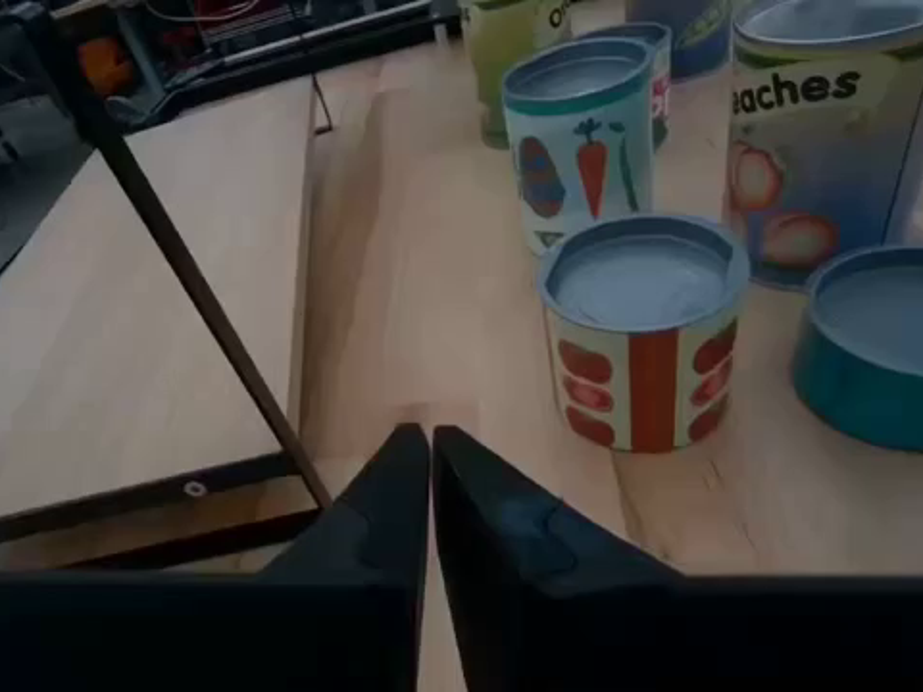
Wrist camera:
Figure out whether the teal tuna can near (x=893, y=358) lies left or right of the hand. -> Right.
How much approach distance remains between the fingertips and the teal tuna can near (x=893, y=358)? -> Approx. 3.2 in.
